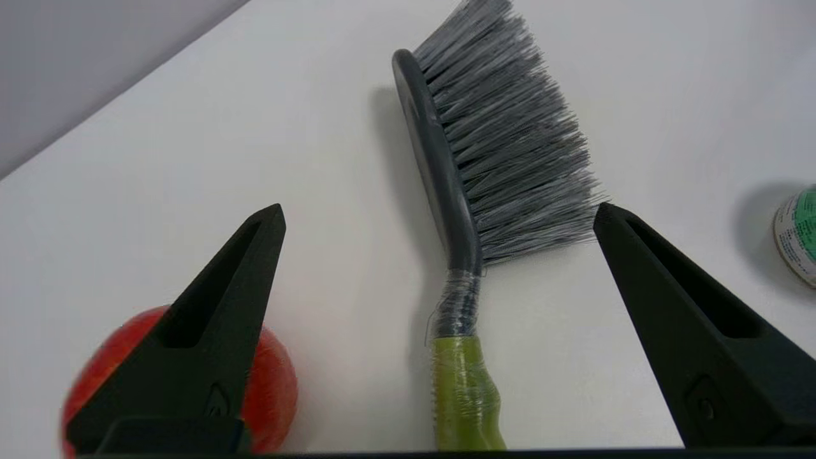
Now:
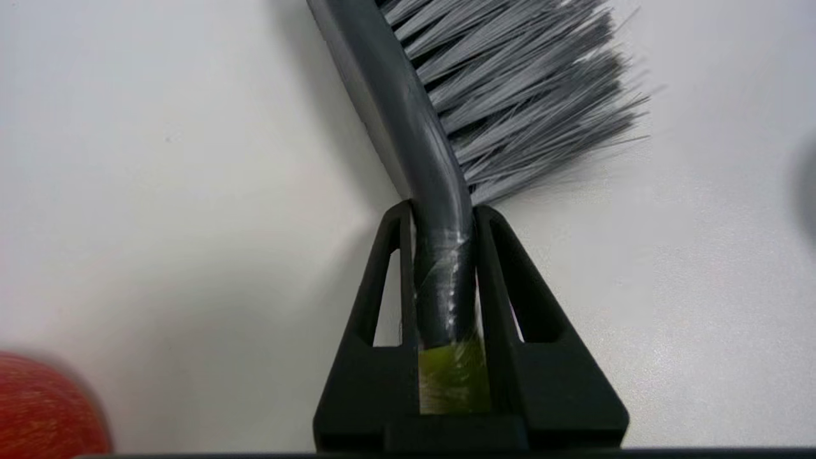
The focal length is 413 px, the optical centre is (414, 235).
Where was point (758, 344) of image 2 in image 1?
hidden
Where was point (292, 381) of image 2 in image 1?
[406, 342]
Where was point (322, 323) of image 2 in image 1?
[423, 306]
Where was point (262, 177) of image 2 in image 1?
[378, 211]
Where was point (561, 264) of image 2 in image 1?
[581, 271]
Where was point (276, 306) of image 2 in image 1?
[392, 295]
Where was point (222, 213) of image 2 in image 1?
[352, 235]
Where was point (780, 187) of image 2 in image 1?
[727, 223]
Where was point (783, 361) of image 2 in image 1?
hidden
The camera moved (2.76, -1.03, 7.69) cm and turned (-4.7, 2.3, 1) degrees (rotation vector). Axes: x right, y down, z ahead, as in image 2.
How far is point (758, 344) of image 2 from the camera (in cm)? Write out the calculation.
Same point in image 1: hidden, so can't triangulate
Depth ≈ 12.7 cm
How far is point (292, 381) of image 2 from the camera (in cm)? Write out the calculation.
Same point in image 1: (406, 342)
Lens distortion: small
Without the rotation = (406, 342) rotated by (4.7, -2.3, -1) degrees = (391, 307)
Parallax in x = 391 − 292 = 99 px
Pixels from centre = 391 − 414 = -23 px
Depth = (focal length × move right − pixels from centre × move ahead) / parallax = (413 × 2.76 − (-23) × 7.69) / 99 = (1139.88 − (-176.87)) / 99 = 1316.75 / 99 = 13.3 cm
